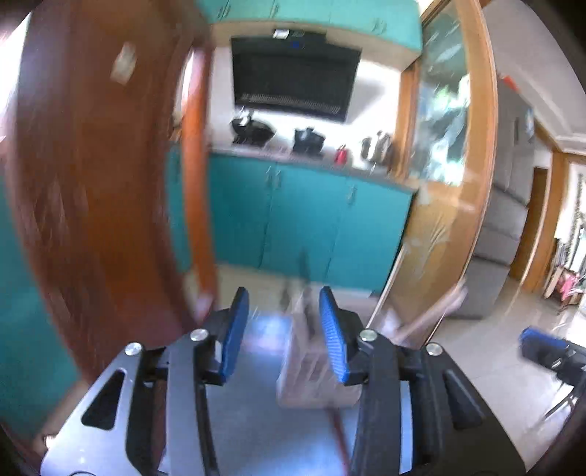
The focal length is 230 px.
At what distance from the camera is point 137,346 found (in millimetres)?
66

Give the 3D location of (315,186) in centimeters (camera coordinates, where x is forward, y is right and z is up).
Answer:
(125.4, 18.3, 27.6)

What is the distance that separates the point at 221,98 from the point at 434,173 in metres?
1.682

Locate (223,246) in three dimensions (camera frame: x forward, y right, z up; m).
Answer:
(1.432, -0.389, -0.071)

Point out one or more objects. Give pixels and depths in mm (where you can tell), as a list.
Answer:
- wood-framed glass door (447,154)
- black range hood (293,77): 1314 mm
- pale slatted utensil holder (311,370): 258 mm
- grey sofa (502,227)

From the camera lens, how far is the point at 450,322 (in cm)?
118.7

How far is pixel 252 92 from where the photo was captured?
4.774ft

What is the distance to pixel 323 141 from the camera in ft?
4.620

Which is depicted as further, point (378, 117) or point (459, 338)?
point (378, 117)

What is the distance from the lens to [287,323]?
427 millimetres

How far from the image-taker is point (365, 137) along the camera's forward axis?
1484 millimetres

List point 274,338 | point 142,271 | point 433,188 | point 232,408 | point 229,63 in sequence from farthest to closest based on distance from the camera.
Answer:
point 229,63 > point 433,188 > point 274,338 > point 232,408 > point 142,271

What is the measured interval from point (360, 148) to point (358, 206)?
0.650 metres

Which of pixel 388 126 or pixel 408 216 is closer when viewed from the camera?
pixel 408 216

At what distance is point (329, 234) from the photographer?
133.1 centimetres

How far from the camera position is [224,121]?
164.0 cm

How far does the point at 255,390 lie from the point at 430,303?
0.913 metres

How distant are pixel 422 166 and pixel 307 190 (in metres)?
0.753
